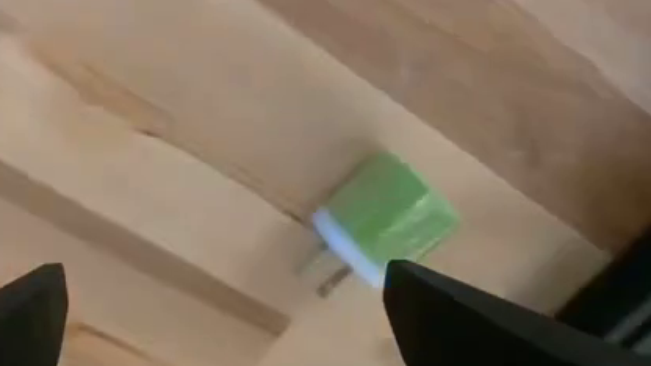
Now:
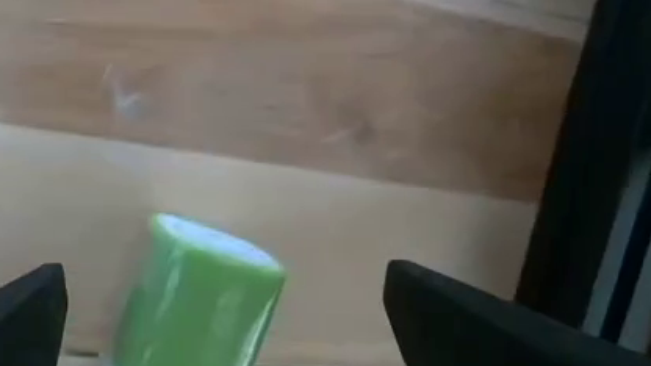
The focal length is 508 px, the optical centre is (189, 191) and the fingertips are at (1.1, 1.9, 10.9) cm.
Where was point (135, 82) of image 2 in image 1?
[419, 63]
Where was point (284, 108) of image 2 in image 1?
[496, 122]
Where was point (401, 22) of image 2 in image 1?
[596, 96]
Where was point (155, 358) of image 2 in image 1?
[356, 216]
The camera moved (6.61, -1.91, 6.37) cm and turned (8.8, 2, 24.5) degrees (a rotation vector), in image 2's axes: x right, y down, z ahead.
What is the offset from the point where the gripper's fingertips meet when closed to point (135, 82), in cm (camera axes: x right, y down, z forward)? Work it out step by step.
In image 1: (419, 63)
Lens distortion: small
With the camera's turn undone = (419, 63) rotated by (-8.8, -2, -24.5) degrees = (336, 67)
Shift in x = 336 - 135 = 201 px
Pixels from centre = 336 - 189 = 147 px
Depth = (focal length · move right - pixels from centre · move ahead) / shift = (508 · 6.61 - 147 · 6.37) / 201 = (3357.88 - 936.39) / 201 = 2421.49 / 201 = 12.0 cm
Right of the camera = (x - centre x) · depth / focal length = (135 - 189) · 12.0 / 508 = -1.3 cm
Down from the camera = (y - centre y) · depth / focal length = (82 - 191) · 12.0 / 508 = -2.6 cm
Offset = (right, down, depth) - fingertips = (-1.3, -2.6, 12.0) - (1.1, 1.9, 10.9) = (-2.4, -4.5, 1.1) cm
Between the fingers? no
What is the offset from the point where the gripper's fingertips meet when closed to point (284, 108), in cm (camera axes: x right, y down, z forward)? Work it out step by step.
In image 1: (496, 122)
Lens distortion: small
With the camera's turn undone = (496, 122) rotated by (-8.8, -2, -24.5) degrees = (428, 87)
Shift in x = 428 - 284 = 144 px
Pixels from centre = 428 - 189 = 239 px
Depth = (focal length · move right - pixels from centre · move ahead) / shift = (508 · 6.61 - 239 · 6.37) / 144 = (3357.88 - 1522.43) / 144 = 1835.45 / 144 = 12.7 cm
Right of the camera = (x - centre x) · depth / focal length = (284 - 189) · 12.7 / 508 = 2.4 cm
Down from the camera = (y - centre y) · depth / focal length = (108 - 191) · 12.7 / 508 = -2.1 cm
Offset = (right, down, depth) - fingertips = (2.4, -2.1, 12.7) - (1.1, 1.9, 10.9) = (1.3, -4.0, 1.8) cm
Between the fingers? no
